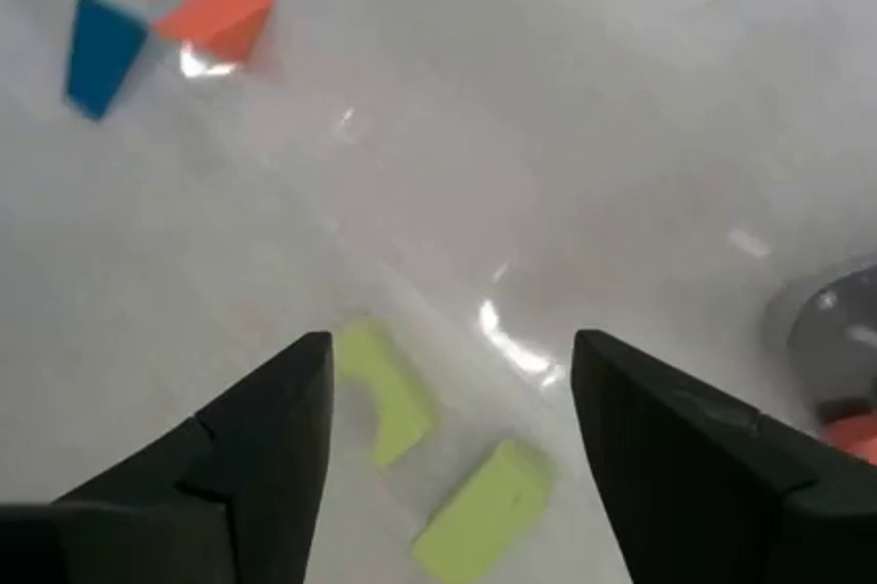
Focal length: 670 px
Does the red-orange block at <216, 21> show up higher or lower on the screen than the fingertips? Higher.
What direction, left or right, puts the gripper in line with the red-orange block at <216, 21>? Left.
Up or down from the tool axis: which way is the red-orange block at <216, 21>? Up.
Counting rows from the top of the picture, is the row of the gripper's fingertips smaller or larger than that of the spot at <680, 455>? Smaller.
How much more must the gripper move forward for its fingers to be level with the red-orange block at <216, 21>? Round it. 24 cm.
